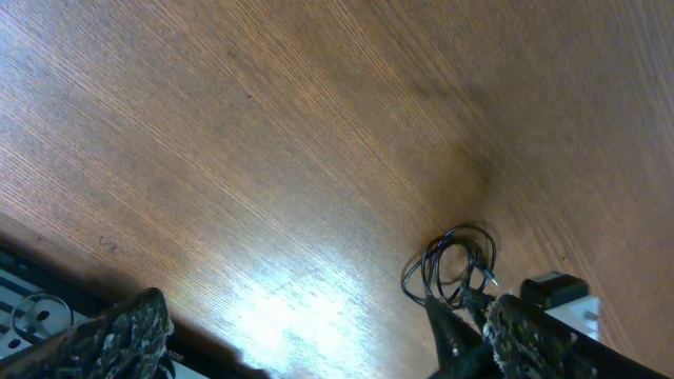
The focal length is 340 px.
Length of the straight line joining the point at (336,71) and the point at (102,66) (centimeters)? 16.3 cm
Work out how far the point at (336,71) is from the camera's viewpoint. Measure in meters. 0.263 m
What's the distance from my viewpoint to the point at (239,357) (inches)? 14.0 in
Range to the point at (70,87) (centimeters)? 23.3 cm
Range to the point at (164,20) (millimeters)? 228 mm
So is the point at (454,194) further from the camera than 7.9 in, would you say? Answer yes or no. yes
